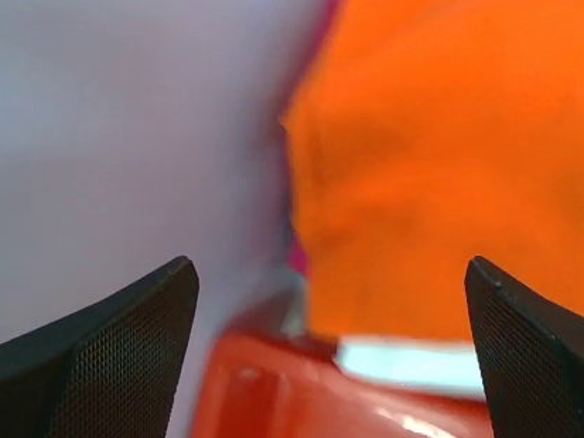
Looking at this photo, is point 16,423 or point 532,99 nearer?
point 16,423

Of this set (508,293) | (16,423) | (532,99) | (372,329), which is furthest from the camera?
(372,329)

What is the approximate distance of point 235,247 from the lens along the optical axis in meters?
0.303

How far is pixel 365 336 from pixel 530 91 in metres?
0.124

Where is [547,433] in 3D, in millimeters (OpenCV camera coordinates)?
(40, 33, 83)

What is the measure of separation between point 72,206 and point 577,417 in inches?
6.09

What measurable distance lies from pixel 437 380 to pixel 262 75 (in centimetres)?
16.5

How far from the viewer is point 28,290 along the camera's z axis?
17.6cm

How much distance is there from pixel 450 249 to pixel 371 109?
0.213 ft

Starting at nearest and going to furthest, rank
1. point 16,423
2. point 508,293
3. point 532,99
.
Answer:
point 16,423
point 508,293
point 532,99

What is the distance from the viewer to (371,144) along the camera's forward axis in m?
0.221

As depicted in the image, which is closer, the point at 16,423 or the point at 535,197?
the point at 16,423

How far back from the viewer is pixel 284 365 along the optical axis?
0.278m

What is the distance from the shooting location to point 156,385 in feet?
0.401

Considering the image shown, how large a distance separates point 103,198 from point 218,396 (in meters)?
0.143

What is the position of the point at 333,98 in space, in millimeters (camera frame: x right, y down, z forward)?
(16, -48, 217)

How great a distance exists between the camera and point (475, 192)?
8.43 inches

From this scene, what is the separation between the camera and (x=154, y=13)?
18.1 cm

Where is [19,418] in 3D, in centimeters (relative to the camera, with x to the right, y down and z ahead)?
(-3.5, 2.6, 7.5)

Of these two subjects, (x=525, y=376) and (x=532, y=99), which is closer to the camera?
(x=525, y=376)

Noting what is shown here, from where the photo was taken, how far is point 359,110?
216 mm

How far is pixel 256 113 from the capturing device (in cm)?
27.4

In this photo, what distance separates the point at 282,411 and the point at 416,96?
216mm
